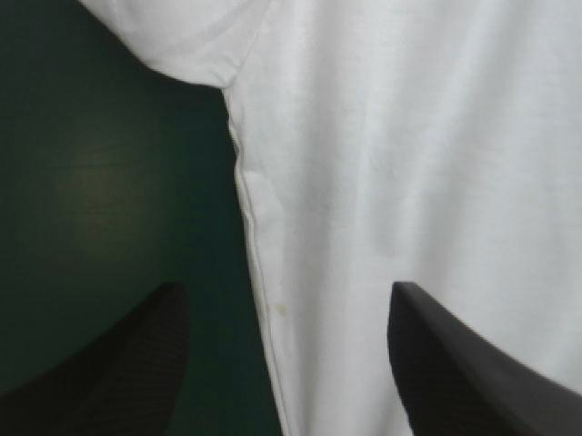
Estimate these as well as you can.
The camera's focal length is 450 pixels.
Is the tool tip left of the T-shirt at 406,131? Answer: yes
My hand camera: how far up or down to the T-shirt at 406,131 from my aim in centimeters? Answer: I'd say 3.1 cm up.
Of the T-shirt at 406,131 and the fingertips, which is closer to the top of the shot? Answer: The T-shirt at 406,131 is closer to the top edge than the fingertips.
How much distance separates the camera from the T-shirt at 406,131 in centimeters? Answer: 18.5 cm, roughly.
